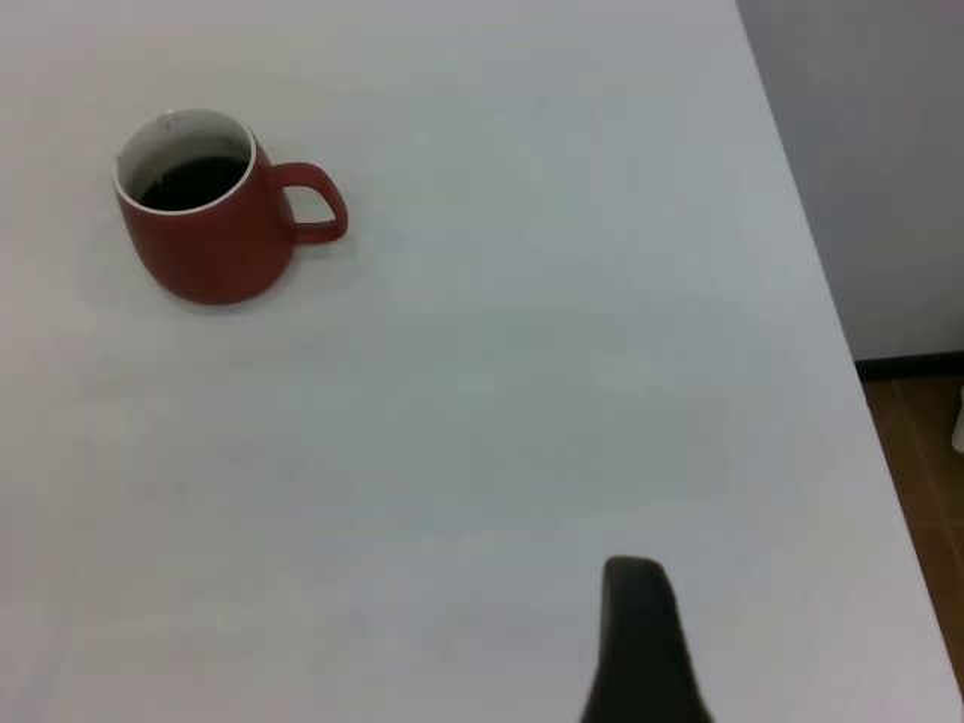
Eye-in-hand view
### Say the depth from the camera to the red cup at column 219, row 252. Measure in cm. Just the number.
52.2

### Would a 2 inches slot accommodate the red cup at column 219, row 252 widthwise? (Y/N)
N

